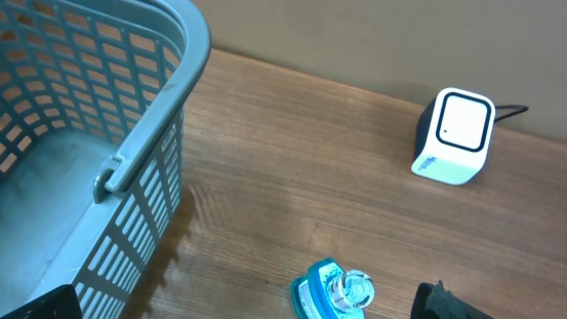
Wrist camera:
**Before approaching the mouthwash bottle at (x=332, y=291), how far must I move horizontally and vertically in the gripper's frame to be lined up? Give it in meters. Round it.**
0.08 meters right / 0.14 meters down

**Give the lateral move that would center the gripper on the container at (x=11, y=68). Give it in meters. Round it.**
0.27 meters left

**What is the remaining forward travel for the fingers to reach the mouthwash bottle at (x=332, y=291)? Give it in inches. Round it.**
around 6 inches

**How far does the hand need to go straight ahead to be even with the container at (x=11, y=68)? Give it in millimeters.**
around 326 millimeters

